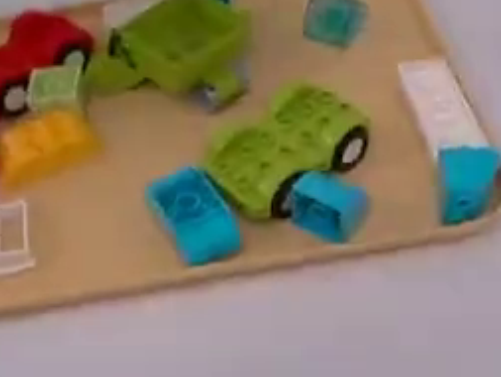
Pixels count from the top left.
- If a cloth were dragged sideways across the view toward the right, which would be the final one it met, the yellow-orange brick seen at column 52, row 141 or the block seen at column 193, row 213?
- The block
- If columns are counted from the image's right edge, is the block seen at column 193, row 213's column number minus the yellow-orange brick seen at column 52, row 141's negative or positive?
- Negative
